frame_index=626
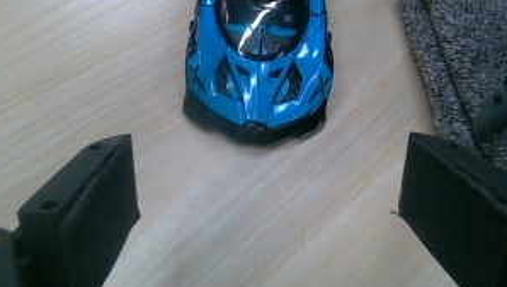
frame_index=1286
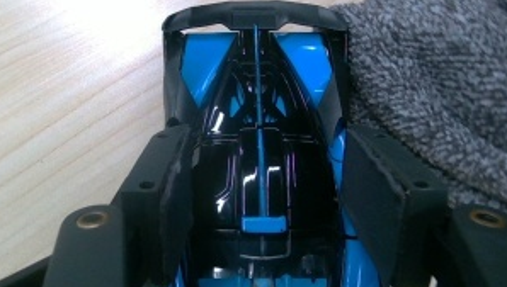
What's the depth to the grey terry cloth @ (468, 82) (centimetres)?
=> 12.6
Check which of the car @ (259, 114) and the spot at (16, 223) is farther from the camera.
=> spot at (16, 223)
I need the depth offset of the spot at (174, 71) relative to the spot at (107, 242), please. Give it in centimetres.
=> 5.3
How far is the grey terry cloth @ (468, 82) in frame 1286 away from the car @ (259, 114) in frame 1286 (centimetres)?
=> 7.5
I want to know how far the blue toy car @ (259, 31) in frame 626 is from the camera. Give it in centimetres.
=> 16.8
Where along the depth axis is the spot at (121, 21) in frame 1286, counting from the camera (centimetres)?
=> 18.2
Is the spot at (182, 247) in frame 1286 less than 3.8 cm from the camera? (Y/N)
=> N
